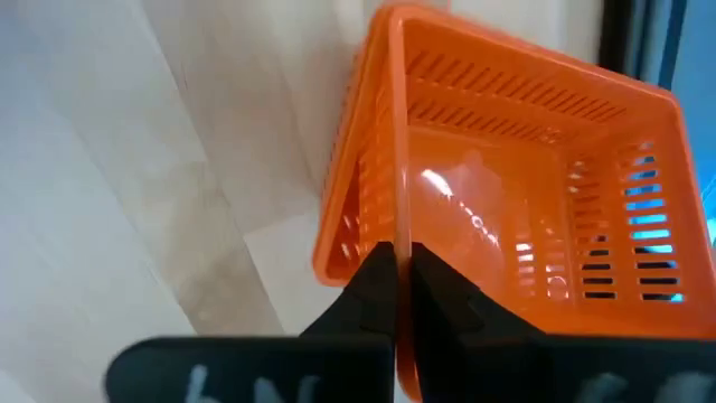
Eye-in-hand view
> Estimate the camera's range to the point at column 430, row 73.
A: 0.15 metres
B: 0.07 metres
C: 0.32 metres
A
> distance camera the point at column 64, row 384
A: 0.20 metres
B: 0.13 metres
A
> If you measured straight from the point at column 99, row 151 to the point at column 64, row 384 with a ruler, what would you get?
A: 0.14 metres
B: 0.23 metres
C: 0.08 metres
A
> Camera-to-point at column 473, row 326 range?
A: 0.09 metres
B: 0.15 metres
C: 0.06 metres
C
